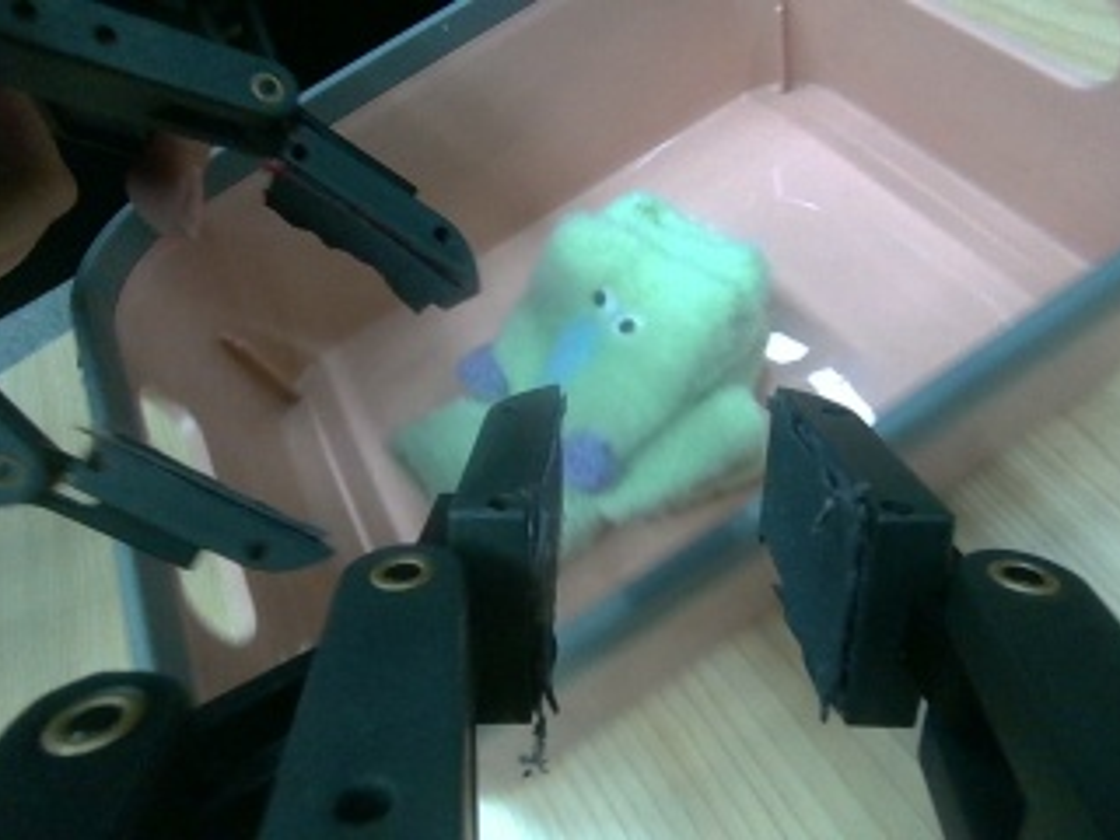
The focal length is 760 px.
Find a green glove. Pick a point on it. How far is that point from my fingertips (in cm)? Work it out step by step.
Where the fingertips would meet: pixel (650, 463), depth ≈ 11.2 cm
Green glove: pixel (638, 351), depth ≈ 19.4 cm
Ahead = object depth - fingertip depth = 19.4 - 11.2 = 8.2 cm
Right of the fingertips ≈ 0.4 cm
Down from the fingertips ≈ -2.4 cm
Straight-line distance = sqrt(ahead^2 + right^2 + down^2) = sqrt(8.2^2 + 0.4^2 + (-2.4)^2) = 8.6 cm
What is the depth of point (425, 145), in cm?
25.6
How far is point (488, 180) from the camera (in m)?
0.277
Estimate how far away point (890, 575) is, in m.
0.073
